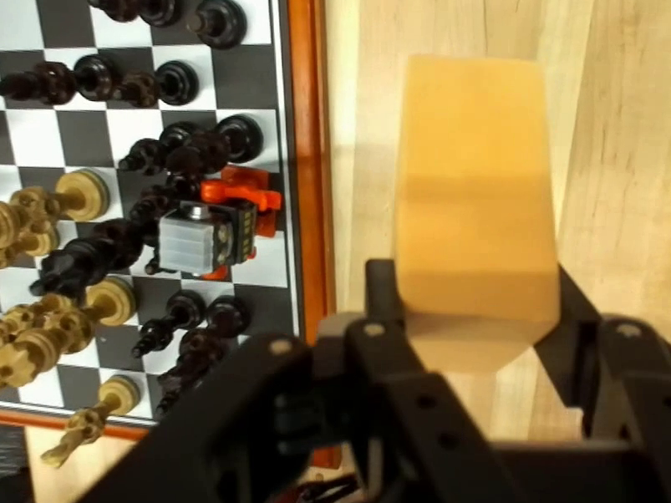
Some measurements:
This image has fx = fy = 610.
Question: How far from the camera would you say the orange triangular block @ (478,175) is? [centimeters] Answer in a sentence.
Answer: That's 15.4 cm.

Question: I want the one farther from the camera, pixel (442,351) or the chessboard @ (312,142). Tell me briefly.
Answer: The chessboard @ (312,142), I'd say.

Question: Work out which of pixel (548,234) and pixel (89,319) is closer to the camera. Tell me briefly.
Answer: Pixel (548,234), it seems.

Question: the depth at pixel (388,164)? [centimeters] Answer in a sentence.
Answer: It's roughly 39.4 cm from the lens.

Question: How far off is pixel (553,361) from whoever took this picture? [centimeters] Tell me briefly.
Answer: Estimated at 14.8 cm.

Question: Tell me how far into the scene pixel (115,284) sits, measured from the camera. [centimeters] Answer in a sentence.
Answer: Its depth is about 45.3 cm.

Question: From the camera, how far is pixel (461,127)? [centimeters] Tell me briefly.
Answer: Roughly 15.9 cm.

